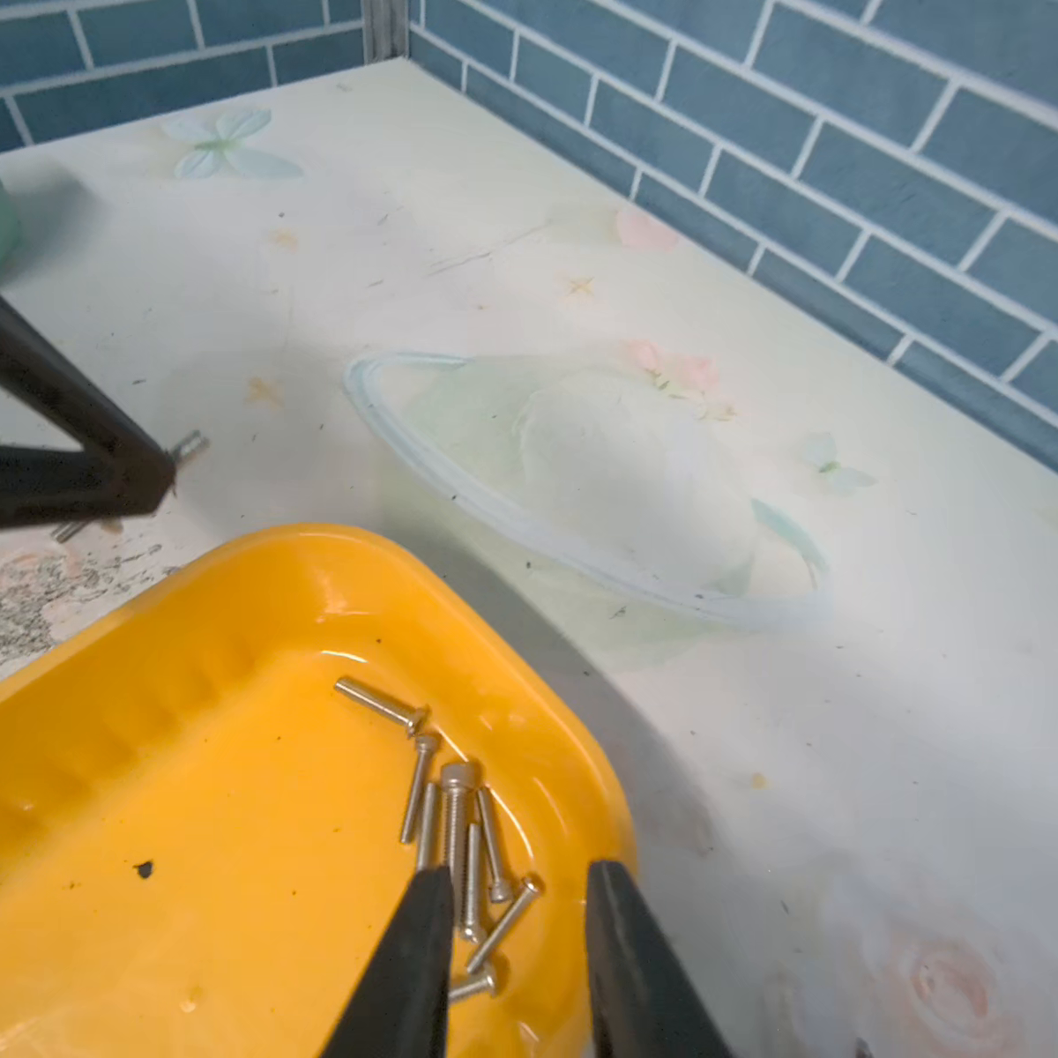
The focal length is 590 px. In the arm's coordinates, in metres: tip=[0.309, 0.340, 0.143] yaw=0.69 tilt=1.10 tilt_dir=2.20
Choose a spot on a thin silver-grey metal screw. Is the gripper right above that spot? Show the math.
Thin silver-grey metal screw: at (527, 887)
Where the gripper would land: (456, 954)
Offset right in the picture: about 0.024 m
Offset up in the picture: about 0.019 m
Picture right, in the arm's axes = (cos(yaw), sin(yaw)) = (cos(0.69), sin(0.69)) = (0.771, 0.637)
Picture up, in the arm's axes = (-sin(yaw), cos(yaw)) = (-0.637, 0.771)
Move = offset right * picture right + offset up * picture up = 0.024 * (0.771, 0.637) + 0.019 * (-0.637, 0.771) = (0.006, 0.030) m
New position = tip + move = (0.309, 0.340) + (0.006, 0.030) = (0.315, 0.370) m
Length of the move = sqrt(0.006^2 + 0.030^2) = 0.031 m
Lined up (within 0.02 m)? 0.031 >= 0.02, so no
